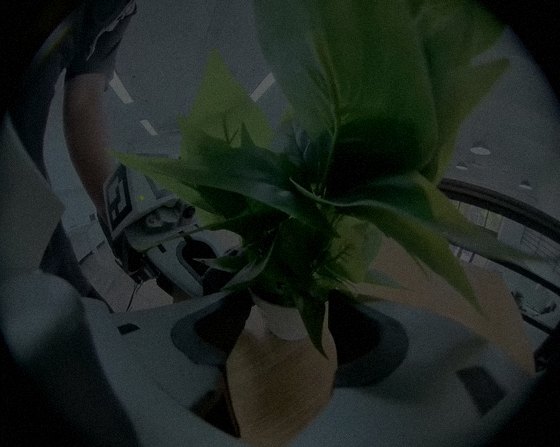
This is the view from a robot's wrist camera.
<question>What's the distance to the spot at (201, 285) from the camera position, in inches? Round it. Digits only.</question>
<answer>4</answer>
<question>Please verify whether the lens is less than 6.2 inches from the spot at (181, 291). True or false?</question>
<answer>true</answer>
